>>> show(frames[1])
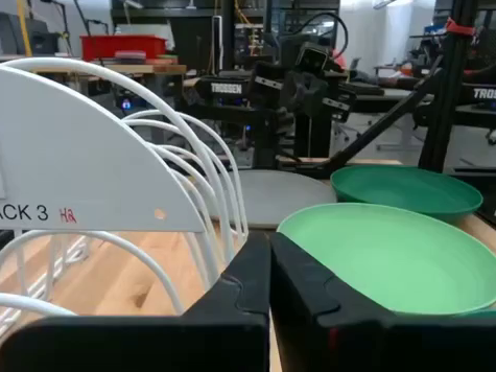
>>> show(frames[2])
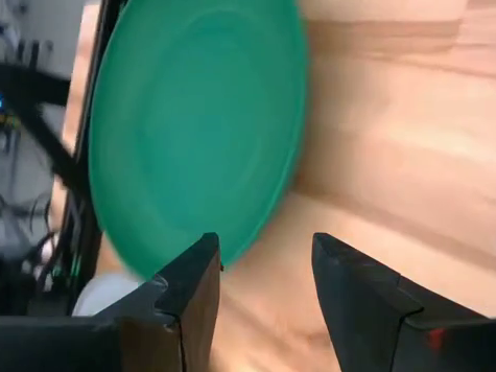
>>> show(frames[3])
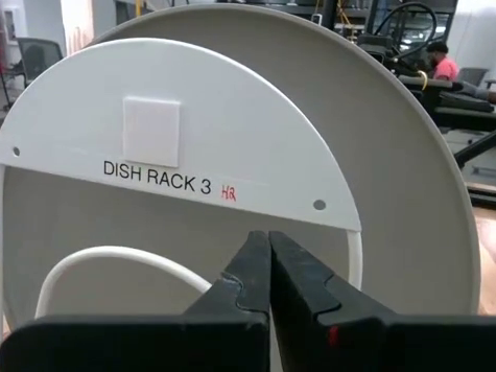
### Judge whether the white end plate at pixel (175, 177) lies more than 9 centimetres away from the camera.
yep

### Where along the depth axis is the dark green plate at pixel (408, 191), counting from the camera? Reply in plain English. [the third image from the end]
Seen from the camera, the dark green plate at pixel (408, 191) lies at a depth of 68.7 centimetres.

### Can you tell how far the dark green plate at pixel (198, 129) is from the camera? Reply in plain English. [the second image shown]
From where the picture was taken, the dark green plate at pixel (198, 129) is about 27.6 centimetres away.

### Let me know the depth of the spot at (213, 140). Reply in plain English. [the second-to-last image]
Looking through the camera, the spot at (213, 140) is about 26.4 centimetres away.

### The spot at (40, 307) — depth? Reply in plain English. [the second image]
The range from the camera to the spot at (40, 307) is 36.6 centimetres.

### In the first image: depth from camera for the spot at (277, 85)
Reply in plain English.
The spot at (277, 85) has a depth from the camera of 67.0 centimetres.

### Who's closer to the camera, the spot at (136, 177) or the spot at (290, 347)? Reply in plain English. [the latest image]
Of the spot at (136, 177) and the spot at (290, 347), the one in front from the camera's view is the spot at (290, 347).

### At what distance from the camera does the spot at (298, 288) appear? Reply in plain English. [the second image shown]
The distance between the lens and the spot at (298, 288) is 21.0 centimetres.

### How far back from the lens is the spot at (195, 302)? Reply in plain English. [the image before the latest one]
Looking through the camera, the spot at (195, 302) is about 6.5 centimetres away.

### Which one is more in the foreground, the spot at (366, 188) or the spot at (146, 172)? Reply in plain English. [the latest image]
Of the spot at (366, 188) and the spot at (146, 172), the camera is closer to the spot at (146, 172).

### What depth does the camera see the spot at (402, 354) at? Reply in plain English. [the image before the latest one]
The depth at the spot at (402, 354) is 6.1 centimetres.

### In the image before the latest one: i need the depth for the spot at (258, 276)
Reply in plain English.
The image puts the spot at (258, 276) at a depth of 23.1 centimetres.

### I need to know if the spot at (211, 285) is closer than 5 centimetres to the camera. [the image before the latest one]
nope

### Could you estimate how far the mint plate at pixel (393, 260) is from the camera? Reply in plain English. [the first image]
The mint plate at pixel (393, 260) is at a depth of 40.6 centimetres.

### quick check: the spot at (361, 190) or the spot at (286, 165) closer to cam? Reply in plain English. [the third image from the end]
For the spot at (361, 190) versus the spot at (286, 165), closer to the camera is the spot at (361, 190).

